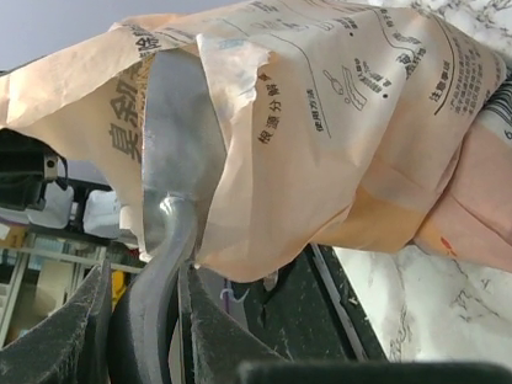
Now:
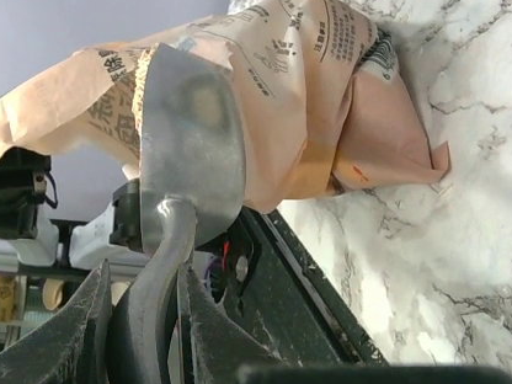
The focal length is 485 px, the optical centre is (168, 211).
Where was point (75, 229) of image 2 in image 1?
[92, 194]
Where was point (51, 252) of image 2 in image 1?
[63, 217]
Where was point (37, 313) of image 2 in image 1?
[49, 240]
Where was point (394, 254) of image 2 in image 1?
[469, 341]
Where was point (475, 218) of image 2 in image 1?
out of view
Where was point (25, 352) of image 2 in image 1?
on the gripper
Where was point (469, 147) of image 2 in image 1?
out of view
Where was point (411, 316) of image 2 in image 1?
out of view
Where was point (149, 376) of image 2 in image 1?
moved
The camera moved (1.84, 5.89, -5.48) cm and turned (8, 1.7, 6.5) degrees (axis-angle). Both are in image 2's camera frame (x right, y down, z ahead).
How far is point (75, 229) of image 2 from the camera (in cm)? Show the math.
Same point in image 1: (92, 194)
Lens distortion: small
Corrected for the turn = (92, 194) rotated by (-8, -1.7, -6.5) degrees = (79, 272)
Parallax in y = 272 − 229 = 43 px
Pixels from centre = 272 − 211 = 61 px
Depth = (focal length × move down − pixels from centre × move ahead) / parallax = (485 × 5.89 − 61 × (-5.48)) / 43 = (2856.65 − (-334.28)) / 43 = 3190.93 / 43 = 74.2 cm
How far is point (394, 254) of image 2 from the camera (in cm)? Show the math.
Same point in image 1: (469, 341)
Lens distortion: too large to triangulate
Depth ≈ 30.2 cm
